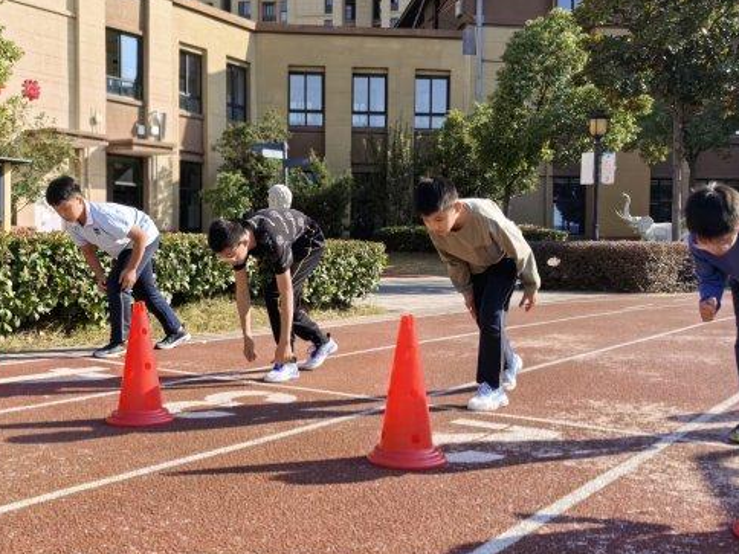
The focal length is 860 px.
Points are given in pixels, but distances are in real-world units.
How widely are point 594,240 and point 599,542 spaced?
56.3 feet

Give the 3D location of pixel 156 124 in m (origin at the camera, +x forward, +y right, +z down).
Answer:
(24.71, -6.16, -4.41)

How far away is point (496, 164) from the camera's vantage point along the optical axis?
25.2m

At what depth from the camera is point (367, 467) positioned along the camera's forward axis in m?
4.62

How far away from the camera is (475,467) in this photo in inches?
183

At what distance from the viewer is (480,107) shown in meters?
27.2

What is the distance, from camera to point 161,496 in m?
4.08

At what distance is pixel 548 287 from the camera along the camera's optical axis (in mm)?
19340

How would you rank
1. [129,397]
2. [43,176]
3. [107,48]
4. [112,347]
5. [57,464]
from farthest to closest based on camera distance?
[107,48]
[43,176]
[112,347]
[129,397]
[57,464]

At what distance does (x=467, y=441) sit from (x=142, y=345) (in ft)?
7.21

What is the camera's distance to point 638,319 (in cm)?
1298

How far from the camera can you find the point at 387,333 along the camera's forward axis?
11.0 meters

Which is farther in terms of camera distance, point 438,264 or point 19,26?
point 438,264

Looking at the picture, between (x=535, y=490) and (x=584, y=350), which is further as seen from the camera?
(x=584, y=350)

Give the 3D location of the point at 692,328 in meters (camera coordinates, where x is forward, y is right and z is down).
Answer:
(11.54, 4.30, 0.69)

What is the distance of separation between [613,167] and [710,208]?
17063 millimetres

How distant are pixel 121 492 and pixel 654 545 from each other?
8.06 feet

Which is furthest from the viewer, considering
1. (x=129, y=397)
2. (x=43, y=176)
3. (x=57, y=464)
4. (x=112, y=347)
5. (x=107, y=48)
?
(x=107, y=48)

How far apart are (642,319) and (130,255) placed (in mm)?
8013

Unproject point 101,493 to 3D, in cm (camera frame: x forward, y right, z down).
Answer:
(412, -130, 105)

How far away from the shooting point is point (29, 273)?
9100mm

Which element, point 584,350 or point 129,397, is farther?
point 584,350

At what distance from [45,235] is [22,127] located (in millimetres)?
10371
